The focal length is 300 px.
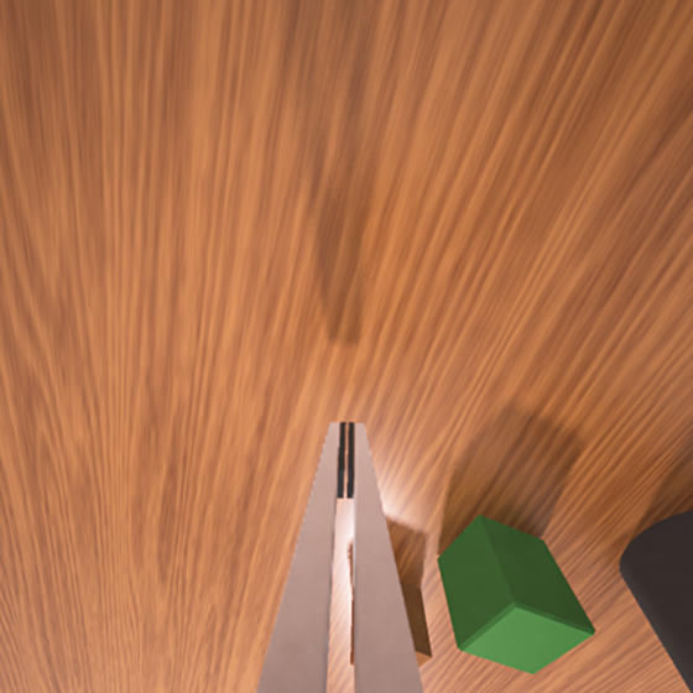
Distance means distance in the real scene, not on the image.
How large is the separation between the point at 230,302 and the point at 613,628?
0.857 ft

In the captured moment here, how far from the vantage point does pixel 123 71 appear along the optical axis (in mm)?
79

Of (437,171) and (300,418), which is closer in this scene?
(437,171)

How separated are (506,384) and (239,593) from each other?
183mm

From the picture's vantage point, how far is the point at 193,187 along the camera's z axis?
0.089 m

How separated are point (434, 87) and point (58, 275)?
0.432 ft

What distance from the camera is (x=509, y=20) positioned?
0.072 m

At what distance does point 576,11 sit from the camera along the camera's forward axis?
0.071 meters

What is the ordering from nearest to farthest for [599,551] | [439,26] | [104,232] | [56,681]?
[439,26]
[104,232]
[599,551]
[56,681]

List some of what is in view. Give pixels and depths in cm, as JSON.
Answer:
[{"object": "block", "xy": [510, 598], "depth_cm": 10.5}]

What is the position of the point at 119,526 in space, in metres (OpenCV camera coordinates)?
(-0.115, 0.091, 0.150)

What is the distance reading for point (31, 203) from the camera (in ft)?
0.306

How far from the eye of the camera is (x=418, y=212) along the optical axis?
8.9 cm

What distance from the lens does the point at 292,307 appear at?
10.2 centimetres

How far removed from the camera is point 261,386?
115 mm

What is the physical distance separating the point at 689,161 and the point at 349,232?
0.095m

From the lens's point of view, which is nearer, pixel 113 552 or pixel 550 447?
pixel 550 447

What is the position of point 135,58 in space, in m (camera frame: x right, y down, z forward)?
(-0.056, -0.076, 0.078)
